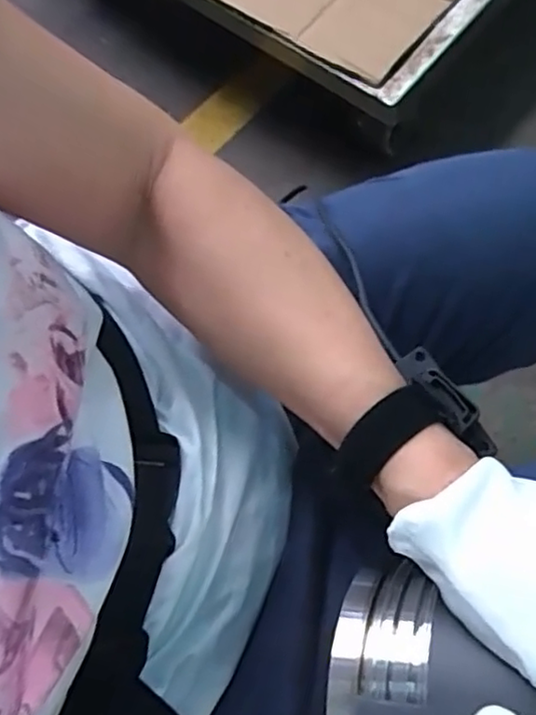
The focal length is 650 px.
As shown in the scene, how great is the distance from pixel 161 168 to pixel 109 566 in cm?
17.2

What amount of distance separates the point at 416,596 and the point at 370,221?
250mm

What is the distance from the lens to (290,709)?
366mm

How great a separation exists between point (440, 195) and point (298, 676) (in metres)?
0.314

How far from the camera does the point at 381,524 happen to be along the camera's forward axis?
1.267 ft

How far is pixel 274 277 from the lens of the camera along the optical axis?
0.296 metres

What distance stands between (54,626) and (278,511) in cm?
14.1

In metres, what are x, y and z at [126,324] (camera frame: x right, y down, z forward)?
(-0.072, -0.017, 0.380)

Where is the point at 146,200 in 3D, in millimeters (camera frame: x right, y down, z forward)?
(-49, -68, 305)

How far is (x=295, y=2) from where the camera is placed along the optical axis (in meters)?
0.820

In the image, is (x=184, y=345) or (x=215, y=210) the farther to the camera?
(x=184, y=345)

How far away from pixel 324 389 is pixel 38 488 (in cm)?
11.2

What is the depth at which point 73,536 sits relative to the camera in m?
0.282

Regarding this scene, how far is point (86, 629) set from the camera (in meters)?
0.277

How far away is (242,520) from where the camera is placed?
1.181 ft

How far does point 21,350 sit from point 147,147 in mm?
117

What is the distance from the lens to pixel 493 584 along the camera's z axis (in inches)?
8.84

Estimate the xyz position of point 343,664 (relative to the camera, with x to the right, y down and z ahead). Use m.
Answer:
(0.037, 0.141, 0.291)

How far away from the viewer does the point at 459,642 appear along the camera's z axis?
0.833 ft

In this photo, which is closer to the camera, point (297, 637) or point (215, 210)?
point (215, 210)
